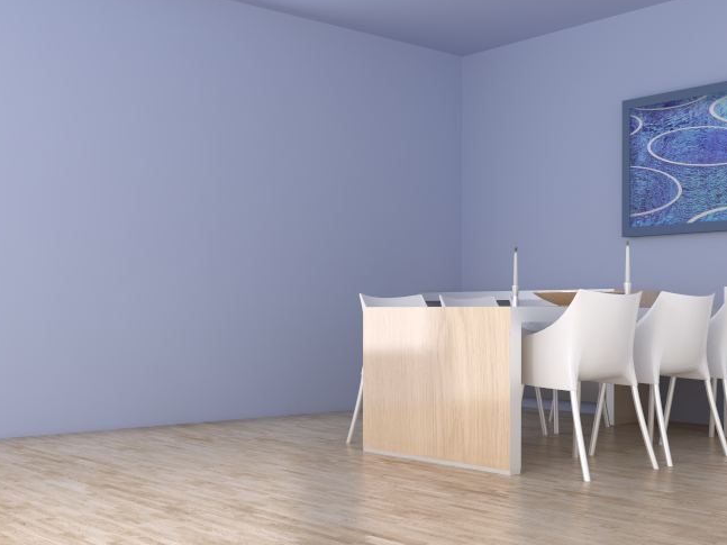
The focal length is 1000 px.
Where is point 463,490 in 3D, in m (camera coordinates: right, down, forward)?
(0.39, 0.85, 3.82)

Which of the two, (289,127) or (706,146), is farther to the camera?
(289,127)

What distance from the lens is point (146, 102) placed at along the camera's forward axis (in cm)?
617

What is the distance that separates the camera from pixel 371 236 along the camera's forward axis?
7222 mm

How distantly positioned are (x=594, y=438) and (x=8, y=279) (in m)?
3.28

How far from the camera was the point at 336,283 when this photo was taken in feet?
23.0

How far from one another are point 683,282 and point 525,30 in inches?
85.8

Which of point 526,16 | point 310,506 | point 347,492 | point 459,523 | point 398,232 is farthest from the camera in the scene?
point 398,232

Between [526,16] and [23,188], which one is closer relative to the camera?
[23,188]

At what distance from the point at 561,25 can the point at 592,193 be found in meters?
1.21

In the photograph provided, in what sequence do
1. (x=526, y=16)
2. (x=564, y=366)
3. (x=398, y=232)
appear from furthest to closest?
(x=398, y=232), (x=526, y=16), (x=564, y=366)

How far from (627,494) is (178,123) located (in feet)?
12.5

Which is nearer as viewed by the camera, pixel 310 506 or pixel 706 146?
pixel 310 506

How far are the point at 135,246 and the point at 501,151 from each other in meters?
2.88

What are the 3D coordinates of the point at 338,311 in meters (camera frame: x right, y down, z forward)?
(-0.17, 0.28, 7.02)

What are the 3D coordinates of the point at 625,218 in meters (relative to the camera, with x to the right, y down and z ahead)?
(1.72, -0.36, 6.48)

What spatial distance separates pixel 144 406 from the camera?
6.09 meters

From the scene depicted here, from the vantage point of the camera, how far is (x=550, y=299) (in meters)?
5.17

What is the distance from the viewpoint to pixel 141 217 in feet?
20.1

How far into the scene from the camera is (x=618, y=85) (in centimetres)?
665

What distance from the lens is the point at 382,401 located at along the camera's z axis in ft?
15.9

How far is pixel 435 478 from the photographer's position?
412 centimetres

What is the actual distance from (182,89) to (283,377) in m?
1.96
